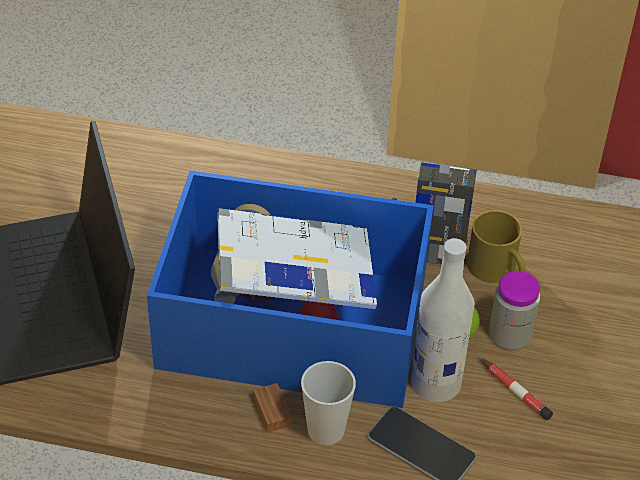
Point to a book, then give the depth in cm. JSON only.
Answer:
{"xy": [295, 259], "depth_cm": 208.9}

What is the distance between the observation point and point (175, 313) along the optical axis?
6.670 feet

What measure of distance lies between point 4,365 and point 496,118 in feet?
6.054

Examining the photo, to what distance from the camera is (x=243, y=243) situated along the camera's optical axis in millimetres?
2085

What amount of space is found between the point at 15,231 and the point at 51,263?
97 mm

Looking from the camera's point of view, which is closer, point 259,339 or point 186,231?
point 259,339

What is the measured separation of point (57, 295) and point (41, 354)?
11.7 centimetres

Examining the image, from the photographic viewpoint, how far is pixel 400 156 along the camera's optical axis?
12.480 ft

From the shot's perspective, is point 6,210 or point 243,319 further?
point 6,210

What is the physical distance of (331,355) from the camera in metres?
2.040

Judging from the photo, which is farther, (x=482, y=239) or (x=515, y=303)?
(x=482, y=239)

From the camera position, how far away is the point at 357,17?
165.97 inches

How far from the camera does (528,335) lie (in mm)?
2166

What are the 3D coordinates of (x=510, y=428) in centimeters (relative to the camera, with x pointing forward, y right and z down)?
(208.1, 28.0, 27.7)

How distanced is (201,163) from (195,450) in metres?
0.595

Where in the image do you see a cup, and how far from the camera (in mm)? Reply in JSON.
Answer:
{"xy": [327, 390], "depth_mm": 2049}

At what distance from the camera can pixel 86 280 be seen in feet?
7.345

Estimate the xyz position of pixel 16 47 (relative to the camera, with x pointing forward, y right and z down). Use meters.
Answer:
(4.081, -0.875, -0.555)

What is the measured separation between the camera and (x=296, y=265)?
6.826 ft
